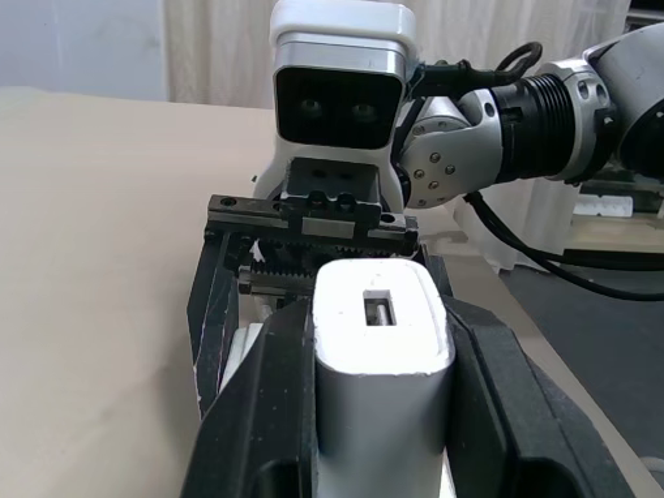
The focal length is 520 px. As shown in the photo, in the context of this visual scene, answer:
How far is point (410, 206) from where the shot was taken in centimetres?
29.1

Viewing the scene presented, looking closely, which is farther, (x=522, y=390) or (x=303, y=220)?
(x=303, y=220)

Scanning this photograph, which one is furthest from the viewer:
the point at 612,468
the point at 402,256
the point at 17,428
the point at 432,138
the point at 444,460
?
the point at 432,138

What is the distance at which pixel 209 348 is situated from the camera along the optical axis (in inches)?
5.88

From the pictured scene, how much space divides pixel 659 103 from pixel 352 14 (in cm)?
17.7

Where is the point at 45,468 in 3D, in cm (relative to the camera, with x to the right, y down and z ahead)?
(-8.0, 6.2, 13.8)

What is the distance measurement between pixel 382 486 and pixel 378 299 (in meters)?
0.032

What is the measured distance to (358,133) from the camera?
0.179 meters

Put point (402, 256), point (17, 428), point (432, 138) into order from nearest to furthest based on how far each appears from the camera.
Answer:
point (17, 428) < point (402, 256) < point (432, 138)

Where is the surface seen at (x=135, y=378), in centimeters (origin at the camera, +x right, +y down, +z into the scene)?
(-6.8, 4.5, 17.2)

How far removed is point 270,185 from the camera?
0.211 meters

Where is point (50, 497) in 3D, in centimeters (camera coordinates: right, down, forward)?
(-7.4, 6.6, 12.9)

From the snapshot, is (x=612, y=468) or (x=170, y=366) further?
(x=170, y=366)

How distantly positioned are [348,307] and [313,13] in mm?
110

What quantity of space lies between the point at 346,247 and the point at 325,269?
0.092 metres

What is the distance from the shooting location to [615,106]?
27.0 cm

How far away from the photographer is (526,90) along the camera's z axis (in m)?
0.273

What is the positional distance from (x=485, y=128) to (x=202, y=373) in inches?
7.57

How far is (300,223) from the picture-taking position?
185mm

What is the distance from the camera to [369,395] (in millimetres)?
75

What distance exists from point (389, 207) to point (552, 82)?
0.134 metres

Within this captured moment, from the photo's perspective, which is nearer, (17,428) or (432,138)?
(17,428)

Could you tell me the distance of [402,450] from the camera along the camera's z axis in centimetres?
8.1
